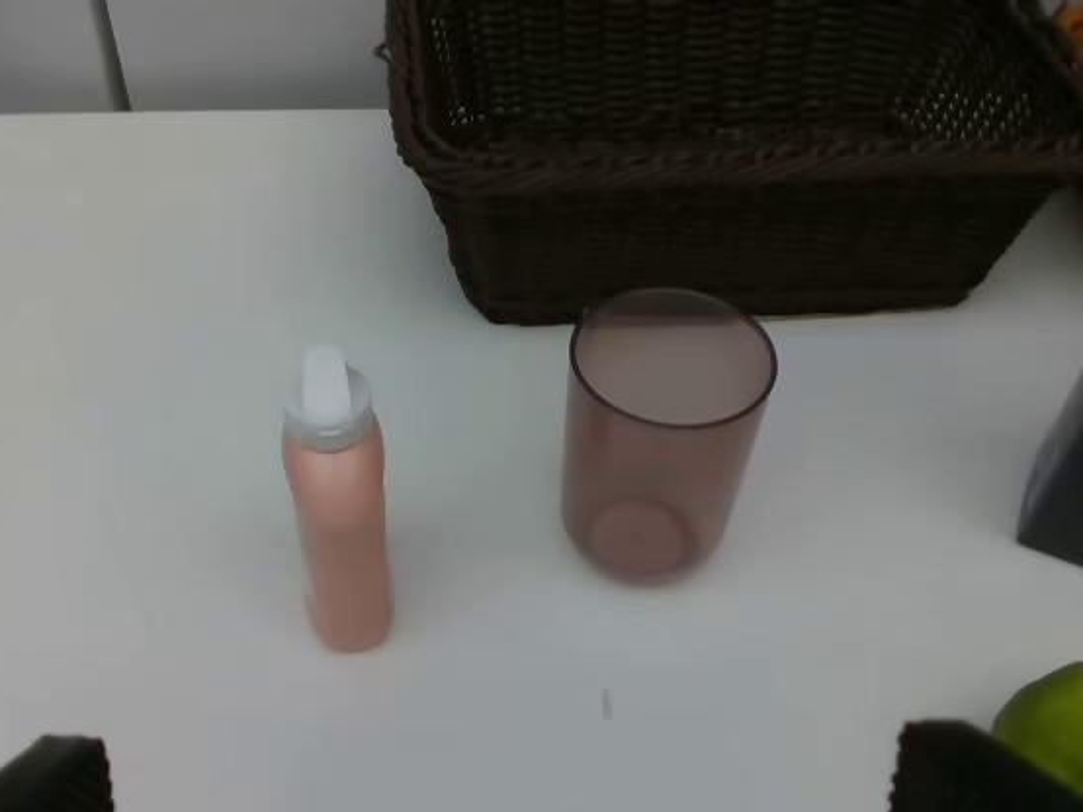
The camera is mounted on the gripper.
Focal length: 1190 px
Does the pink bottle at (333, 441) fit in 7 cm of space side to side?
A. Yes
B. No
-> A
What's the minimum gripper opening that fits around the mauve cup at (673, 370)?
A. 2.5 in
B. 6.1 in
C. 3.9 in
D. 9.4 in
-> A
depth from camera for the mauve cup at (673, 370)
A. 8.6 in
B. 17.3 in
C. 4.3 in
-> B
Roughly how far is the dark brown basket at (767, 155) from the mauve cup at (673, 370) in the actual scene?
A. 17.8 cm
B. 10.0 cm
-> B
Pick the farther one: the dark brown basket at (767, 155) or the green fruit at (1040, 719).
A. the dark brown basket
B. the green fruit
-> A
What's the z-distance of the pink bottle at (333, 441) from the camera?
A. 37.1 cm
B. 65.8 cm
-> A
